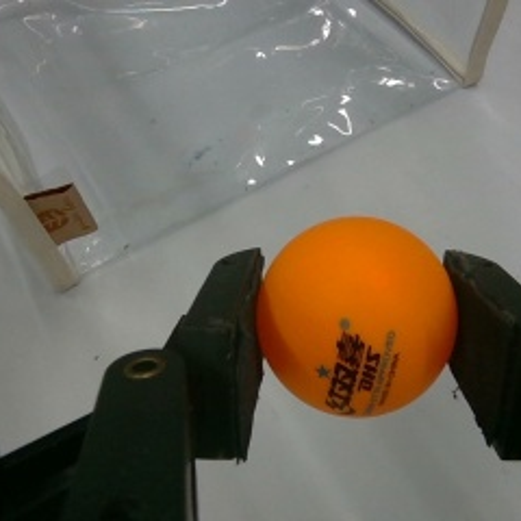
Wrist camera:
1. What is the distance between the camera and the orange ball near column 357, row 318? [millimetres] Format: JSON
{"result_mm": 66}
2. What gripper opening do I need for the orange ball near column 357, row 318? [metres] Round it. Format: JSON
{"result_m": 0.03}
